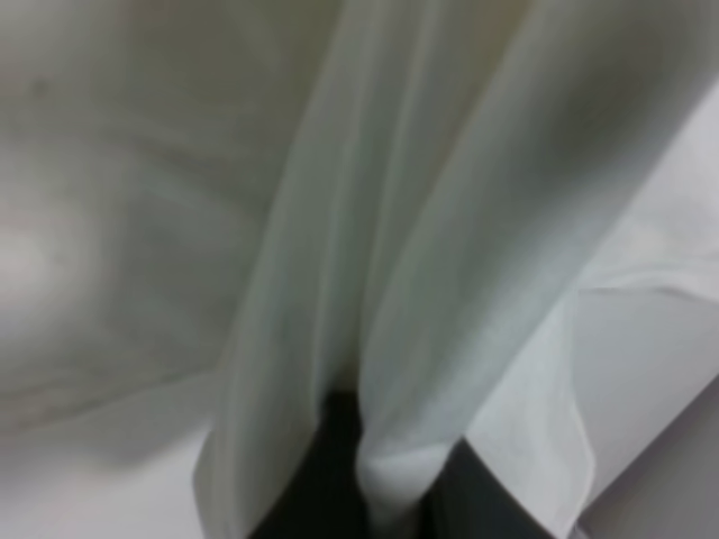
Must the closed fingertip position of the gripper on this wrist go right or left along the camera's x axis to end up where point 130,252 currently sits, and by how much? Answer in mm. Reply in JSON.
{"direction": "left", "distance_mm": 51}

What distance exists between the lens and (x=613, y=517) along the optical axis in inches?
18.62

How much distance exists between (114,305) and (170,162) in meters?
0.04

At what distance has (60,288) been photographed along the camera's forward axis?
138 millimetres

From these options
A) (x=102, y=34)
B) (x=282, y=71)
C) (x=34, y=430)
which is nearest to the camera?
(x=102, y=34)

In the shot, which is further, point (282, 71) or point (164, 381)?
point (164, 381)

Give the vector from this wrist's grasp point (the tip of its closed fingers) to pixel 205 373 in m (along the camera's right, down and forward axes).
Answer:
(-0.045, -0.004, 0.059)

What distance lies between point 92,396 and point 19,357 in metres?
0.02

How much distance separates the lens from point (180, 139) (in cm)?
12.8

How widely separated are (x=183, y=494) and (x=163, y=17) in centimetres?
15.0

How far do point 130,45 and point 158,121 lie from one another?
15mm

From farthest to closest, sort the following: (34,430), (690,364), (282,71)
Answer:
1. (690,364)
2. (34,430)
3. (282,71)

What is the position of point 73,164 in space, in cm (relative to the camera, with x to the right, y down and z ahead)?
(-5.0, -1.9, 12.1)

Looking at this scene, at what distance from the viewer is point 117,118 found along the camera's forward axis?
119 mm

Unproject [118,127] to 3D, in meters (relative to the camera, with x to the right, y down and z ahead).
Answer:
(-0.042, -0.026, 0.120)

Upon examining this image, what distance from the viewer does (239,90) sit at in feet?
0.42

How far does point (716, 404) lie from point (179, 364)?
371 mm

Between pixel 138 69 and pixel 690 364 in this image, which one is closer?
pixel 138 69

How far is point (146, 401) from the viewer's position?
17.5 cm

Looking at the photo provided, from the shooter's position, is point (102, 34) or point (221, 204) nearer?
point (102, 34)

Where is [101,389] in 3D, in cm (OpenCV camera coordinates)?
(-6.1, 2.8, 16.4)

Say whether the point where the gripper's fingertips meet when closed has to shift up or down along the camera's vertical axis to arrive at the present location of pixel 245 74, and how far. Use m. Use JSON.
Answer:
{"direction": "up", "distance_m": 0.067}

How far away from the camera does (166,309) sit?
0.16m

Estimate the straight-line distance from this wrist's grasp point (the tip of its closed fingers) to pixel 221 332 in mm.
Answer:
66

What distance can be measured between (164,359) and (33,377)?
29 millimetres

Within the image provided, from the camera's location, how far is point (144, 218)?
136 mm

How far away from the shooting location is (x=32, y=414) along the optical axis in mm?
158
